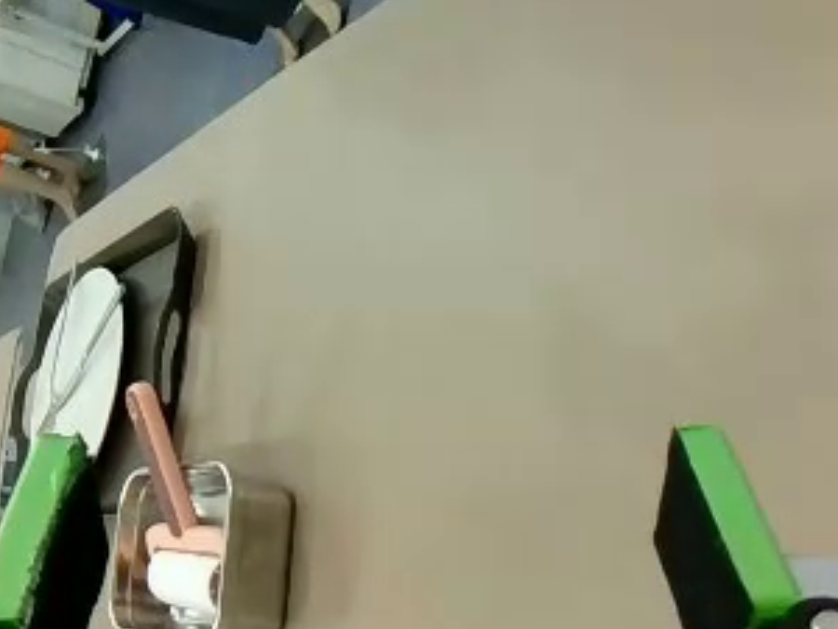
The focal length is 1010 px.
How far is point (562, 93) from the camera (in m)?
0.57
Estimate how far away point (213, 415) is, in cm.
78.7
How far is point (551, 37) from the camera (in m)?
0.59
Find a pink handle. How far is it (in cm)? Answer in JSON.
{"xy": [141, 398], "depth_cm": 67.2}
